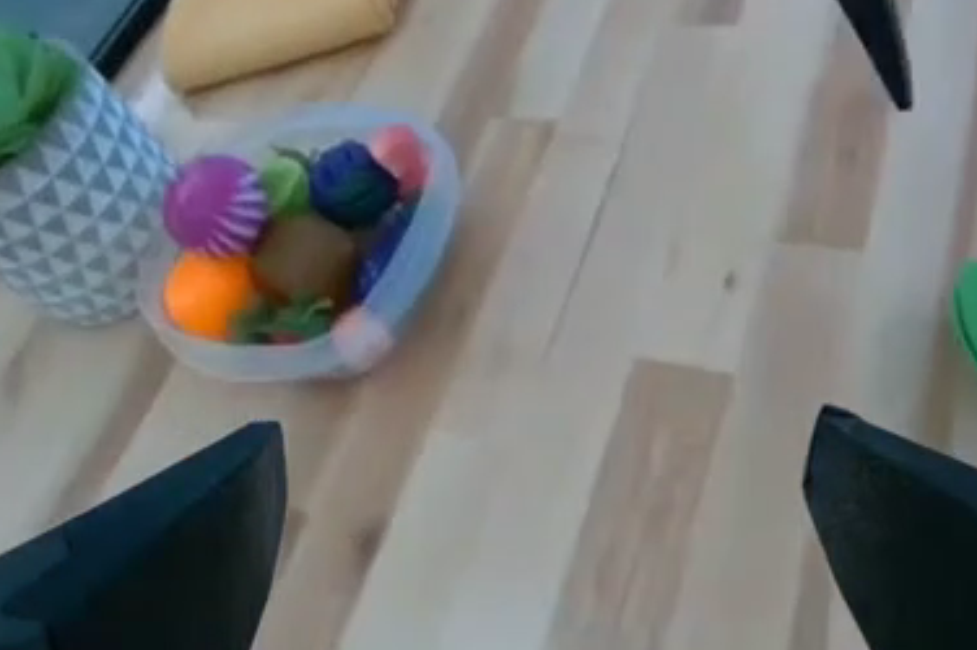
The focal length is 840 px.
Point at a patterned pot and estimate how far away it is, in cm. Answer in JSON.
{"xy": [53, 224], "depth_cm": 46.3}
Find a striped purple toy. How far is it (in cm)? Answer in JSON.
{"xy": [214, 209], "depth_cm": 42.9}
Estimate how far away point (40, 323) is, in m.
0.558
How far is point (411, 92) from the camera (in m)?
0.561
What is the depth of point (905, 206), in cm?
39.7
